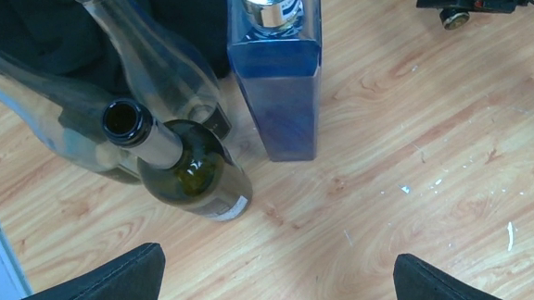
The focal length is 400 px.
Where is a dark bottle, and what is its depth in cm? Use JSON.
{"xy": [197, 181], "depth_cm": 32.3}
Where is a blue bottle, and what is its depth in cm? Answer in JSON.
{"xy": [273, 5], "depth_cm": 21.5}
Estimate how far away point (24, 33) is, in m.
0.490
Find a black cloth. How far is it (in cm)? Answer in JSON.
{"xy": [21, 12], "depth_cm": 45.4}
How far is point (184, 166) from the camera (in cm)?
30.7
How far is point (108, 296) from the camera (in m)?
0.104
